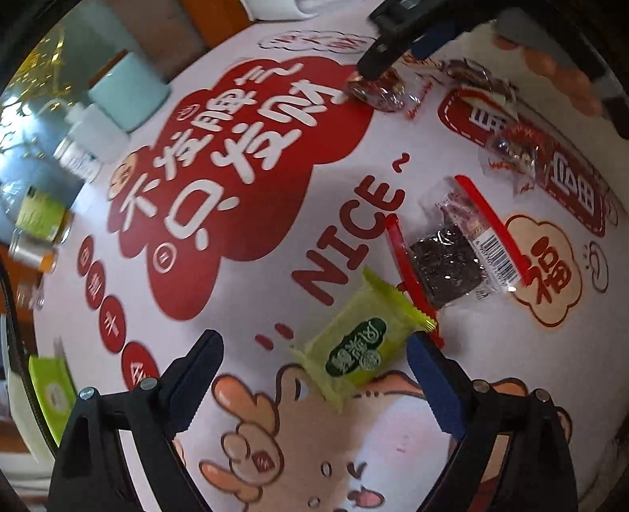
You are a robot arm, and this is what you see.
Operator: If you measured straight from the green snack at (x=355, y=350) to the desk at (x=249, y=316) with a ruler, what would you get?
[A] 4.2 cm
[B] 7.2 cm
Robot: B
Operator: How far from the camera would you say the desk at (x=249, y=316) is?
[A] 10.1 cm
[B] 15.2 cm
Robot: B
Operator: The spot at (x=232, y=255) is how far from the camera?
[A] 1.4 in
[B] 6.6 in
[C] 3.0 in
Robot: B
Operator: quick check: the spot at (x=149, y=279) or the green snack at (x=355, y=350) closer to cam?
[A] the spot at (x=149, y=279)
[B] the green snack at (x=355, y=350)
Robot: B
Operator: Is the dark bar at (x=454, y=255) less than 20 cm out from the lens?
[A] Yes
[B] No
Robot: A
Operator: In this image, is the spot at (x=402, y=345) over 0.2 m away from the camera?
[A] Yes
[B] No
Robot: B
